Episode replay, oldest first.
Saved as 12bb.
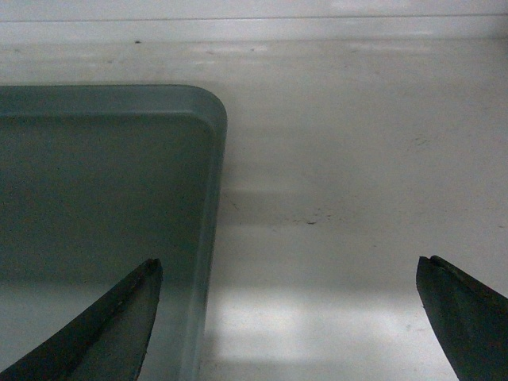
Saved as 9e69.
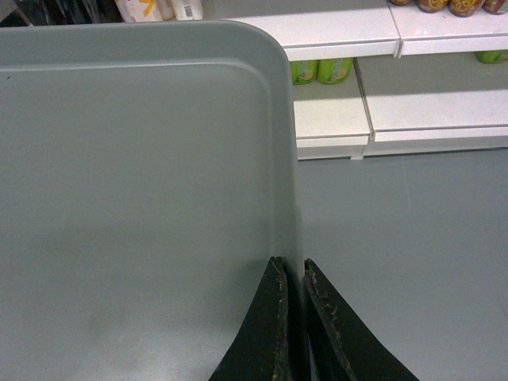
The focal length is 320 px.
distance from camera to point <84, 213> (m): 0.12
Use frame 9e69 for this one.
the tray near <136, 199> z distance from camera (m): 0.12
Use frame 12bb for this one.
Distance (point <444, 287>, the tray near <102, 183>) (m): 0.17
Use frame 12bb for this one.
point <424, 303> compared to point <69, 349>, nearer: point <69, 349>
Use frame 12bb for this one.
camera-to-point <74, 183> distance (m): 0.18
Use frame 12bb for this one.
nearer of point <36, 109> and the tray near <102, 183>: tray near <102, 183>
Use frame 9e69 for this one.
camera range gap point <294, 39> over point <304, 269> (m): 0.61
